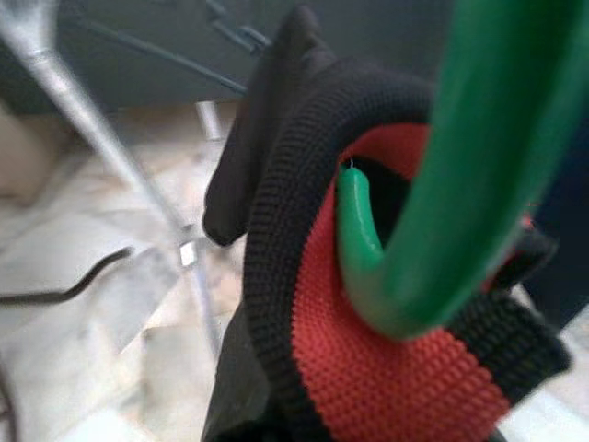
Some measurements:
distance camera the spot at pixel (x=378, y=362)
Options: 137mm | 65mm
Answer: 65mm
the depth at the spot at pixel (x=267, y=184)?
Options: 65mm | 39mm
Answer: 65mm
Next, the distance between the spot at pixel (x=127, y=343) and the spot at pixel (x=502, y=314).
Options: 891mm | 1615mm
Answer: 891mm
Between the spot at pixel (x=127, y=343) and the spot at pixel (x=414, y=238), which is at greater depth?
Options: the spot at pixel (x=414, y=238) | the spot at pixel (x=127, y=343)
Answer: the spot at pixel (x=127, y=343)
Say the depth of the spot at pixel (x=502, y=314).
Options: 33mm | 9mm | 62mm | 18mm
Answer: 62mm
Please tell me the depth of the spot at pixel (x=375, y=259) as seen from the camera.
Options: 110mm | 27mm | 69mm | 43mm
Answer: 69mm
